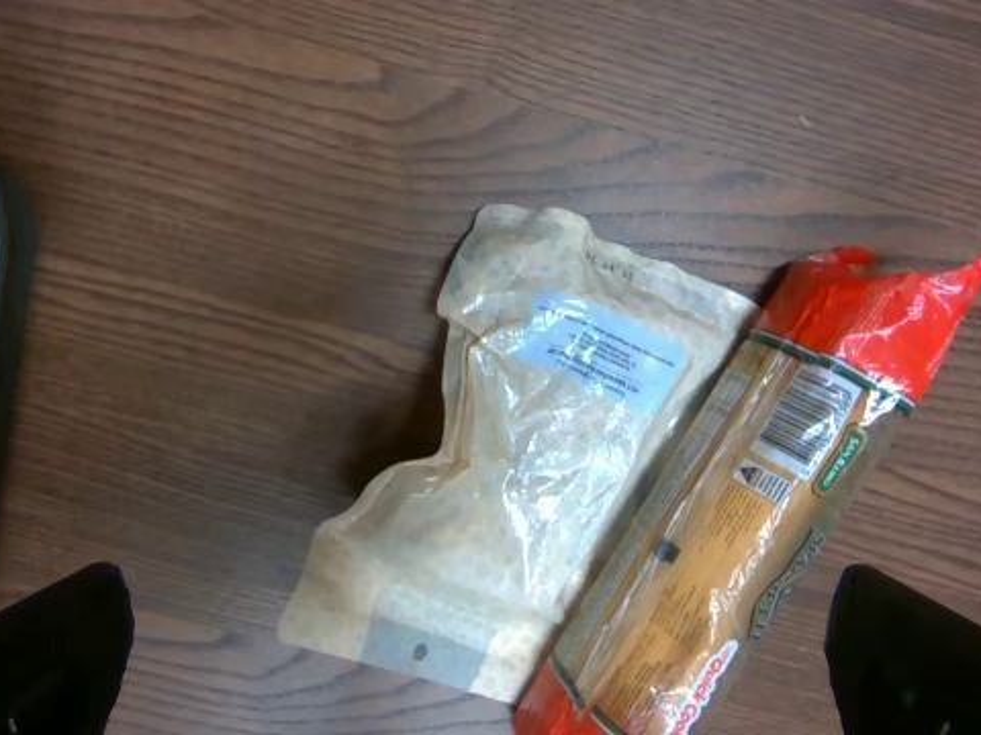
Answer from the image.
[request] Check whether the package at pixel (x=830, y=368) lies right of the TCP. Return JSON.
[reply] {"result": true}
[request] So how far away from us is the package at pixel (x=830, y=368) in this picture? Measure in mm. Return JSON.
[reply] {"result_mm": 273}
